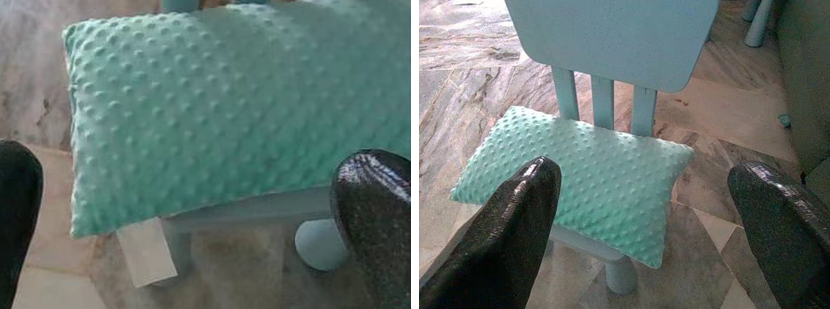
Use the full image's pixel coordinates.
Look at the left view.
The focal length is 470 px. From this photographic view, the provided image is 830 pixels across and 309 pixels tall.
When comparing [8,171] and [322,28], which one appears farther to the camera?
[322,28]

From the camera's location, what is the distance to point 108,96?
1.548ft

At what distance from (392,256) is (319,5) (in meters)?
0.500

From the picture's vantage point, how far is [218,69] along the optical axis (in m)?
0.481

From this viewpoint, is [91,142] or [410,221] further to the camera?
[91,142]

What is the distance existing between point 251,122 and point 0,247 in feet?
1.321

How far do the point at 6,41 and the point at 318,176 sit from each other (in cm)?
73.4

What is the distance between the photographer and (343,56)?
49.8cm

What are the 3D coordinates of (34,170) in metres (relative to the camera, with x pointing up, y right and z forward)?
(-0.003, -0.034, 0.091)

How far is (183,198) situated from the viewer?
0.463 meters

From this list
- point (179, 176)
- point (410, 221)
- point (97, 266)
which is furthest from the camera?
point (97, 266)

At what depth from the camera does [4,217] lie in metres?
0.078

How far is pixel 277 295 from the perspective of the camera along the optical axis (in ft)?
2.586

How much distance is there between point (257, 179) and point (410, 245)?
1.296 ft

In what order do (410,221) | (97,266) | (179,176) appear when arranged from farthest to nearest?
(97,266) > (179,176) > (410,221)

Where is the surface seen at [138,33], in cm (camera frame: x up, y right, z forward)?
(13.2, -7.4, 50.3)

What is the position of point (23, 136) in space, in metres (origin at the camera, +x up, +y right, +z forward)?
(0.033, -0.343, 0.853)

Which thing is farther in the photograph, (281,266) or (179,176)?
(281,266)

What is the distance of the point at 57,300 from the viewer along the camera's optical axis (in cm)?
74.9

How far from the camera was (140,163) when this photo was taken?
0.456 m

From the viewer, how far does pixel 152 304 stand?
0.762m

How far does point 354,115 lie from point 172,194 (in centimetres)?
19.7
